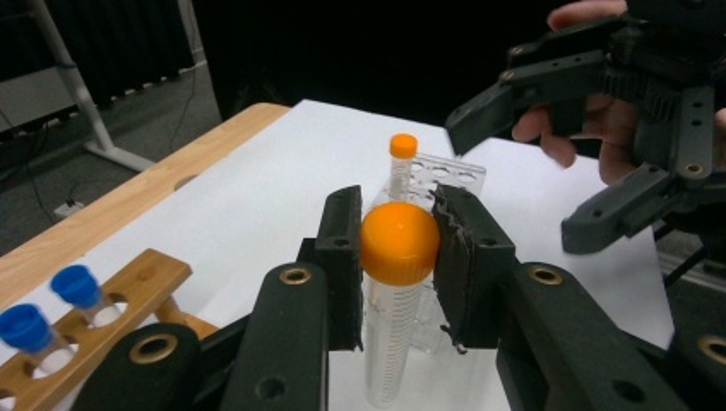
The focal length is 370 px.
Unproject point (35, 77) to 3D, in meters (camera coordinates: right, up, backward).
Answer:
(-1.200, 0.469, -1.352)

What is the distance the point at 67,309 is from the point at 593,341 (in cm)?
38.0

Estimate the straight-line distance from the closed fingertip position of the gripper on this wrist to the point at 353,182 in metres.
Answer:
0.338

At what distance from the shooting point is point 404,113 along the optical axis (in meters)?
1.163

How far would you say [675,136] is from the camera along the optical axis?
150mm

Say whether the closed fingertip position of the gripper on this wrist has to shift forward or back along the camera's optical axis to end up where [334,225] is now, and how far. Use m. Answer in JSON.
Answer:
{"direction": "back", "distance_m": 0.032}

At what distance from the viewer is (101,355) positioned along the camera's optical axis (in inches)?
7.46

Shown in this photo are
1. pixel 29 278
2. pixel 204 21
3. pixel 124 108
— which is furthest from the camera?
pixel 124 108

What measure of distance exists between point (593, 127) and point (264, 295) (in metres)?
0.226

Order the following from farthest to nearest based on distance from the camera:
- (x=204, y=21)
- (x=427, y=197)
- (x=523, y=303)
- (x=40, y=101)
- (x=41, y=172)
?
(x=41, y=172) → (x=40, y=101) → (x=204, y=21) → (x=427, y=197) → (x=523, y=303)

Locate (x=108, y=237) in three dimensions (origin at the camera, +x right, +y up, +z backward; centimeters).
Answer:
(-25.3, -3.1, -36.8)

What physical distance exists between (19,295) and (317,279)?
16.26 inches

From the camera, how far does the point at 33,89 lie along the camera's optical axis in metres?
1.362

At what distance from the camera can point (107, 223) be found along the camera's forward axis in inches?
16.36

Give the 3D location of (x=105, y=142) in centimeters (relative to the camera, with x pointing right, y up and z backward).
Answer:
(-110.9, 27.2, -158.9)

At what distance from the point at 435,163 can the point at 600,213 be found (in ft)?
0.720

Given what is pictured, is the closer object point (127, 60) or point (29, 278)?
point (29, 278)

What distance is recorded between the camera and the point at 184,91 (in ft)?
7.330

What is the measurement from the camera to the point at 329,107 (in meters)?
0.608

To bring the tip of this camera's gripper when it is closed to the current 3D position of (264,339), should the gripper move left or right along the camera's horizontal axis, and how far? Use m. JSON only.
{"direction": "left", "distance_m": 0.024}

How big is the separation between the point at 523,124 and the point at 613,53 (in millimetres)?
53

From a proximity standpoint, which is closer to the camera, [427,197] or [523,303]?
[523,303]

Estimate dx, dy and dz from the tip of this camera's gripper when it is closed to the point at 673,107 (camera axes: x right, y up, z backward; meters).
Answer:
(0.127, 0.051, -0.049)

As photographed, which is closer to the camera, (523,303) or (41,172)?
(523,303)

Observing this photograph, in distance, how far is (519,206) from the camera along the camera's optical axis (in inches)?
16.27

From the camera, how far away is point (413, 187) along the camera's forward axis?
12.67 inches

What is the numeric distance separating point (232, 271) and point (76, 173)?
162.7cm
